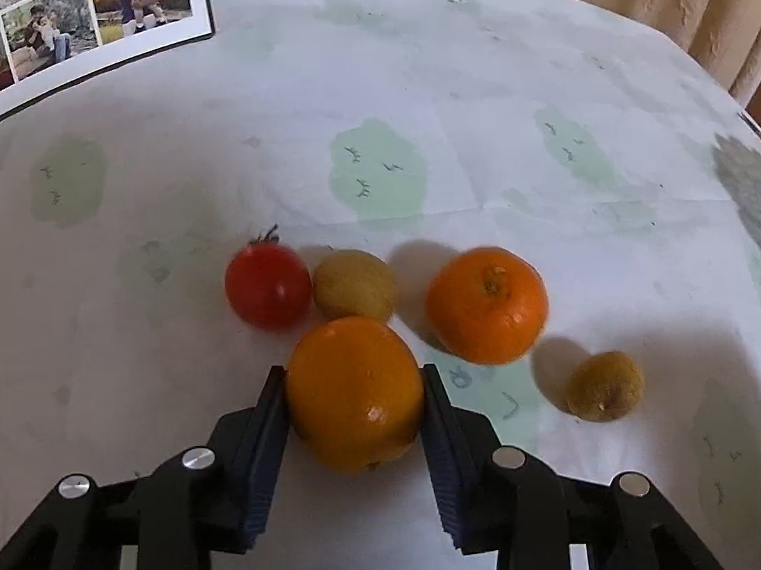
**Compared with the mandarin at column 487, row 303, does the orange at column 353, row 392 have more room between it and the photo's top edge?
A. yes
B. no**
A.

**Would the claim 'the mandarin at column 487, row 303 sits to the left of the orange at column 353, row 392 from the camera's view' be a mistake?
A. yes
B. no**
A.

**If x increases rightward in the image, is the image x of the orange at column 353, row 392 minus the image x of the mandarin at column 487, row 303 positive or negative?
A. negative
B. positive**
A.

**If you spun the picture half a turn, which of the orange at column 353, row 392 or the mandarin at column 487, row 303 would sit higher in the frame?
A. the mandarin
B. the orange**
B.

